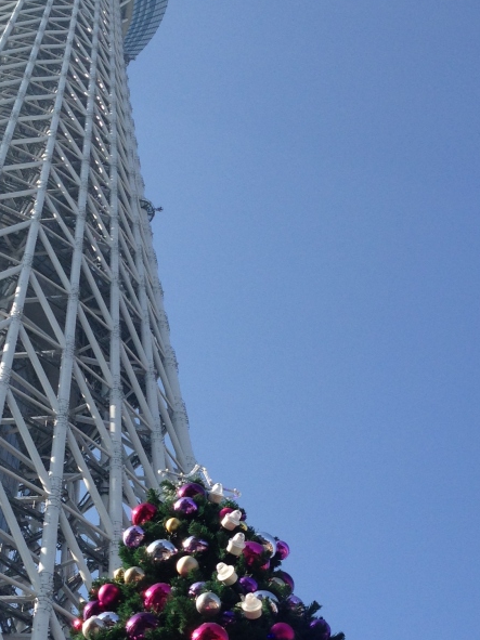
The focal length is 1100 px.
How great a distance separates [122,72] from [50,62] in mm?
7030

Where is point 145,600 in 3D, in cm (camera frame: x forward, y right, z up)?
(851, -74, -221)

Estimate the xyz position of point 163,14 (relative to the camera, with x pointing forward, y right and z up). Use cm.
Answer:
(6236, -432, 1678)

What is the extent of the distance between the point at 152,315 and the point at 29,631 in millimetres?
12652

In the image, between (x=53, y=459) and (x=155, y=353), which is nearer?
(x=53, y=459)

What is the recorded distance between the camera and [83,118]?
33.4 meters

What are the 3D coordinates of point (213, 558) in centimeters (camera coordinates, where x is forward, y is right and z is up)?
(902, -21, -197)

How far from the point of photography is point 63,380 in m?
20.1

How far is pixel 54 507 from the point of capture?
1678 centimetres

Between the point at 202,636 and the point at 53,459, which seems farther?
the point at 53,459

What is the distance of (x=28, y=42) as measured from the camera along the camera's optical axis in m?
36.8

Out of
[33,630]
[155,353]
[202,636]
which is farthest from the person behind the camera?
[155,353]

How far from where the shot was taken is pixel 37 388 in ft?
72.7

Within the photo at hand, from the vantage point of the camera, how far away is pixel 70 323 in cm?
2185

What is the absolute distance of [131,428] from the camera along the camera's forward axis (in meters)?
21.8

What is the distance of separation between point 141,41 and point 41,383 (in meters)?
45.9

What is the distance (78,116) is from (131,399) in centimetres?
1292

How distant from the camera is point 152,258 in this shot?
104 feet

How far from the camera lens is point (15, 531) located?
1562 cm

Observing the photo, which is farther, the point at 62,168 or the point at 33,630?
the point at 62,168

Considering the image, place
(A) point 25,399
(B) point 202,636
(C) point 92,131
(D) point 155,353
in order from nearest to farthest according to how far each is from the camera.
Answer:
(B) point 202,636, (A) point 25,399, (D) point 155,353, (C) point 92,131

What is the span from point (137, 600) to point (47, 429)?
12.9 metres

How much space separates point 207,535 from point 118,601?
1.00 m
